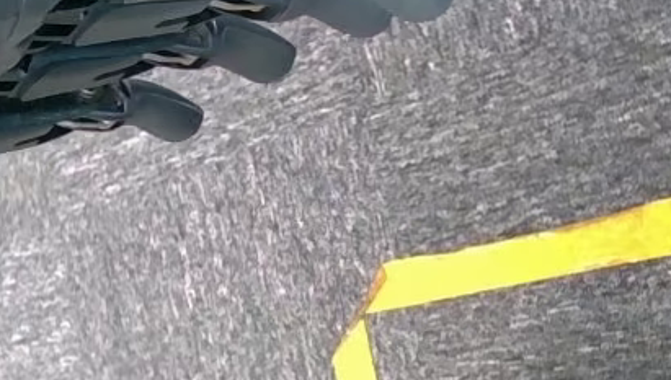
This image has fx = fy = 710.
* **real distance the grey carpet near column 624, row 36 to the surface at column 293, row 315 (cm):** 27.5
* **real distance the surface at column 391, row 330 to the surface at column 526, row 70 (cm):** 18.2
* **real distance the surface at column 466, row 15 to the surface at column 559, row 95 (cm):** 7.5
